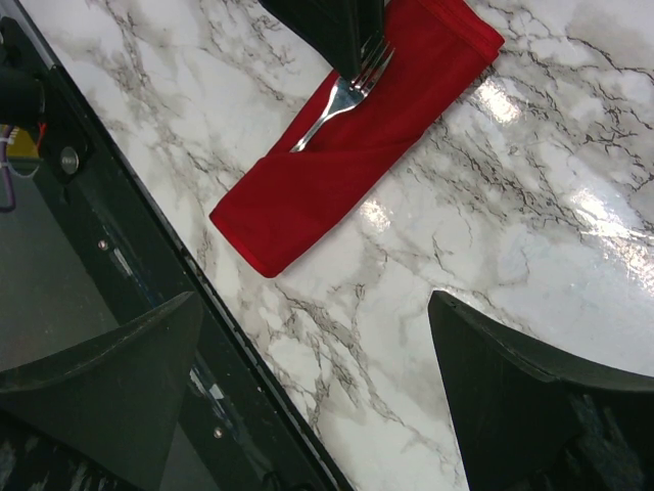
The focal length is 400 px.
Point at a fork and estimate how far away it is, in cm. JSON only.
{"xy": [348, 94], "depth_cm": 28.4}
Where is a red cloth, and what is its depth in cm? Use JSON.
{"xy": [293, 196], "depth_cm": 31.5}
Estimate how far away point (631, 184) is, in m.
0.239
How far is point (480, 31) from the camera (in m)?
0.246
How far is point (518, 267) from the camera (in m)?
0.272
